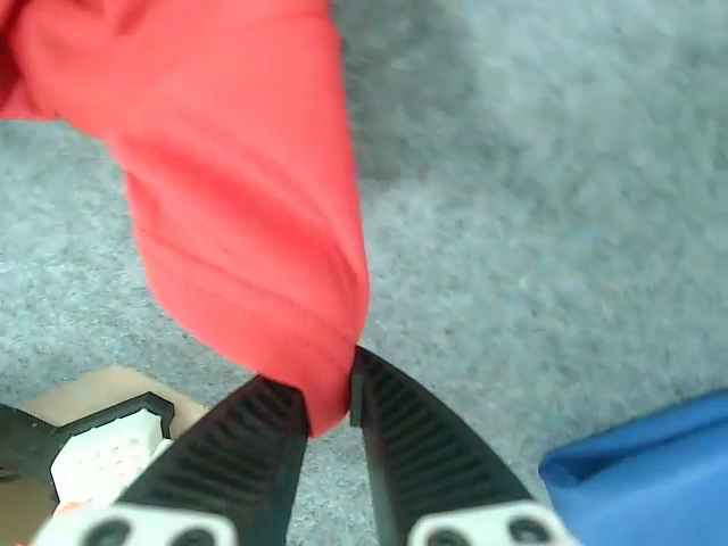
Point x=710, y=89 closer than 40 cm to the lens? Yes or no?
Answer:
yes
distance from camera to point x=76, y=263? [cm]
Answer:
approx. 21.9 cm
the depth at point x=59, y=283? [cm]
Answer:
approx. 22.4 cm
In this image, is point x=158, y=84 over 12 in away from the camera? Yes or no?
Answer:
no
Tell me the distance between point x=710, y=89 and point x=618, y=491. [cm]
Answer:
approx. 16.9 cm
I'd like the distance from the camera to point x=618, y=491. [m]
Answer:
approx. 0.229 m
